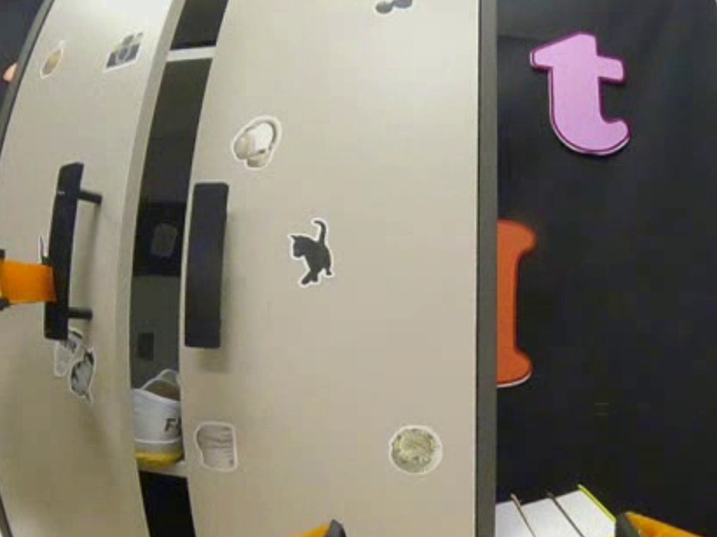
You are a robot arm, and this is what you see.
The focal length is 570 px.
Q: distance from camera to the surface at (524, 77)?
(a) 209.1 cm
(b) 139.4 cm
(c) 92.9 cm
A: (c)
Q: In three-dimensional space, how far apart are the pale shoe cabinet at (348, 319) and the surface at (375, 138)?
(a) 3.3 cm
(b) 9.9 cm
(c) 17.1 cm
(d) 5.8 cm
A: (c)
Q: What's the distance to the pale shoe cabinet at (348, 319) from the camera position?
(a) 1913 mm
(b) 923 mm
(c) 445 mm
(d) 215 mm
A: (c)
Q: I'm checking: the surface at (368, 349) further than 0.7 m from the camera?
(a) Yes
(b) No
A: (b)
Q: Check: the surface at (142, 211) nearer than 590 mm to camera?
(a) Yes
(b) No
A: (b)
